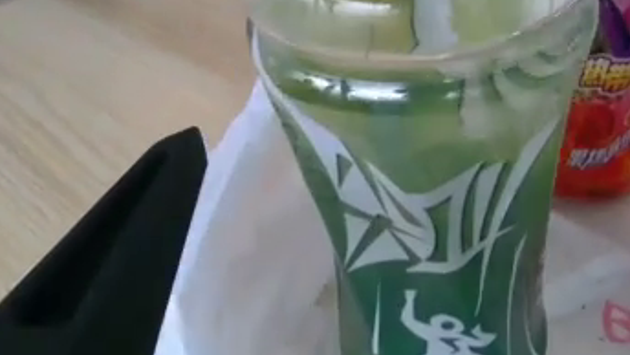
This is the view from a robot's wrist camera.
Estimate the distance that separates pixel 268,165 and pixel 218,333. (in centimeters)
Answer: 6
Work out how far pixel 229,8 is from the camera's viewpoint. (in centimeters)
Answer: 45
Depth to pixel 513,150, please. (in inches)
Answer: 4
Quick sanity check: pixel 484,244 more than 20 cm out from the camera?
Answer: no
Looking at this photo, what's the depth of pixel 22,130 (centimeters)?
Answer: 40
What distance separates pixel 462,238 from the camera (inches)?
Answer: 5
